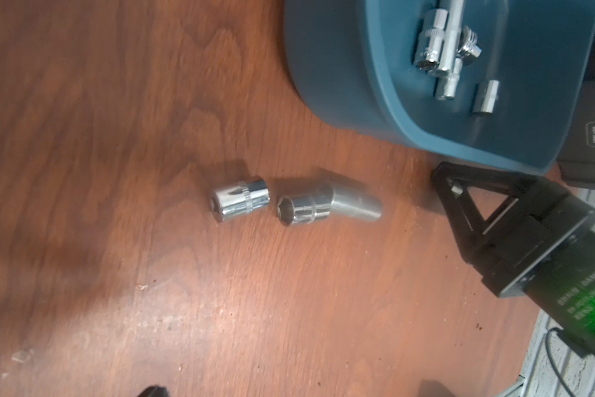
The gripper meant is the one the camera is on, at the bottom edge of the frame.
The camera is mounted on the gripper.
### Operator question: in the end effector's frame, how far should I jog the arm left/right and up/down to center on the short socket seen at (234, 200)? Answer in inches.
1.1 inches left, 1.5 inches up.

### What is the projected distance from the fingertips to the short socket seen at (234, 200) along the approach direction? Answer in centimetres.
5.9 centimetres.

